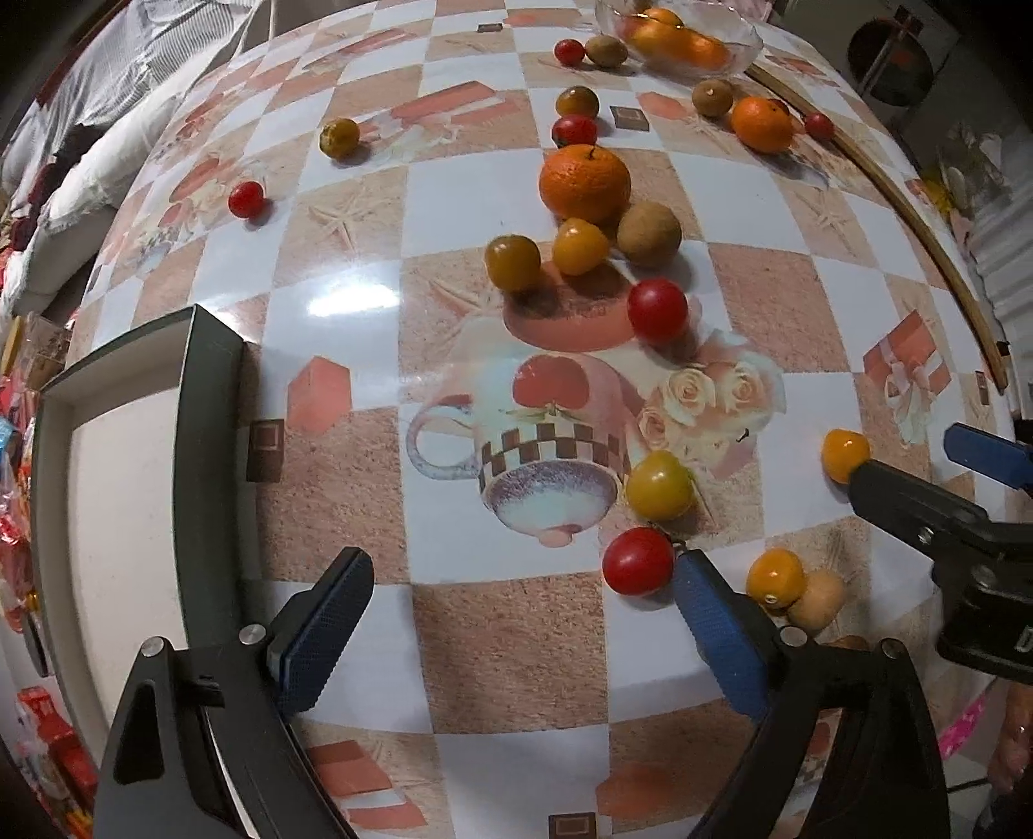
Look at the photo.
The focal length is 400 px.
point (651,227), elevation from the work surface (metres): 0.02
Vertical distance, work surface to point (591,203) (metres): 0.02
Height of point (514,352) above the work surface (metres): 0.00
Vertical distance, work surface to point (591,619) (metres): 0.00
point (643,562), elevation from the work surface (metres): 0.02
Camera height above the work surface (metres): 0.13
